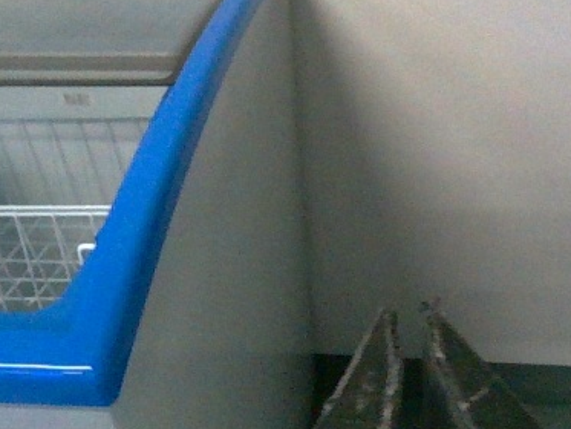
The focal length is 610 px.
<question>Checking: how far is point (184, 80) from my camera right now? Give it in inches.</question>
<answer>Approximately 18.0 inches.</answer>
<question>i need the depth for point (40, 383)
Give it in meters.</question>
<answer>Around 0.300 meters.</answer>
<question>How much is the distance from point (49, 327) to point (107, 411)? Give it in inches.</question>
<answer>Close to 2.0 inches.</answer>
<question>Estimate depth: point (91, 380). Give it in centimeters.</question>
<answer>The depth is 29.6 centimeters.</answer>
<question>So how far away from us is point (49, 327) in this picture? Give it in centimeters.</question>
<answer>Depth: 31.5 centimeters.</answer>
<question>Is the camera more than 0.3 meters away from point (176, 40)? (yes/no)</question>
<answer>yes</answer>
